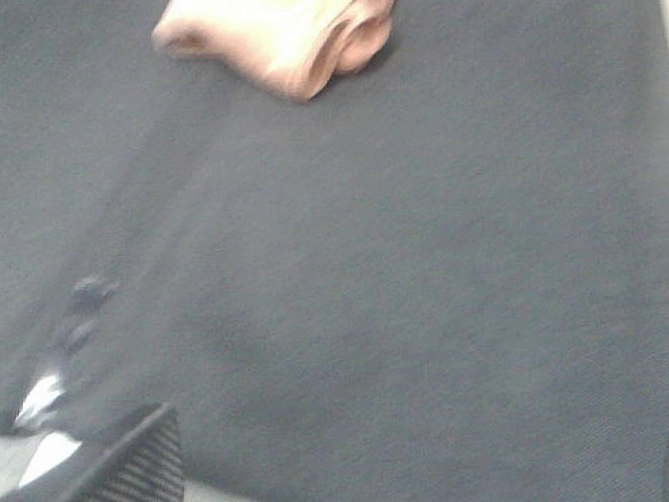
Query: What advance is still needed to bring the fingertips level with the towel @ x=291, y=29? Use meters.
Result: 0.420 meters
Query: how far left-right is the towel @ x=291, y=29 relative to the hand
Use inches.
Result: 3.3 inches left
